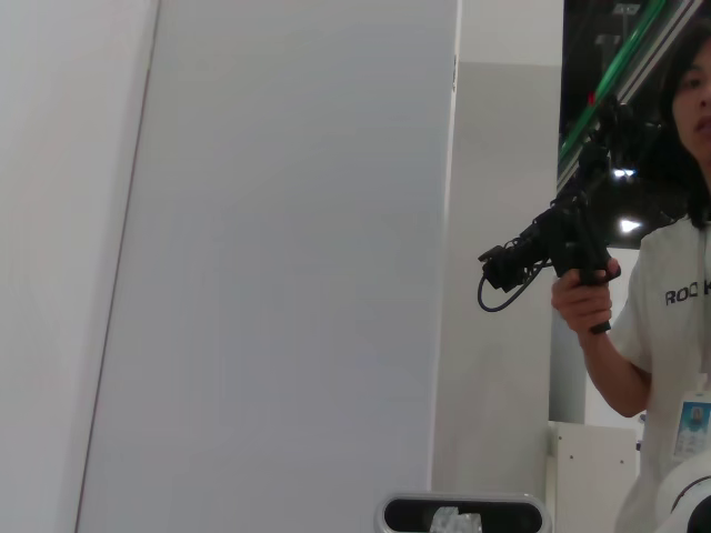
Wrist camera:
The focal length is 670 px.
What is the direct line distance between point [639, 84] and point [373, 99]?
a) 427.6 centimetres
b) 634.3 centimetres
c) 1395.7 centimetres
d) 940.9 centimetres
a) 427.6 centimetres
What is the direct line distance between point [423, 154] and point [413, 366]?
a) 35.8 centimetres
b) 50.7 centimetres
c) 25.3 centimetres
c) 25.3 centimetres
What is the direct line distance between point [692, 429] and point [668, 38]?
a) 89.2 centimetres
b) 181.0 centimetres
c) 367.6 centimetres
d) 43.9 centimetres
c) 367.6 centimetres
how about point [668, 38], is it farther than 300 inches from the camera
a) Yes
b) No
b) No
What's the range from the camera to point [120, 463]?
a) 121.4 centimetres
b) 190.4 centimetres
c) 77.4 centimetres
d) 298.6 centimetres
c) 77.4 centimetres
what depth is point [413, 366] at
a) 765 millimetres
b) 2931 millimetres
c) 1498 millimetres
a) 765 millimetres
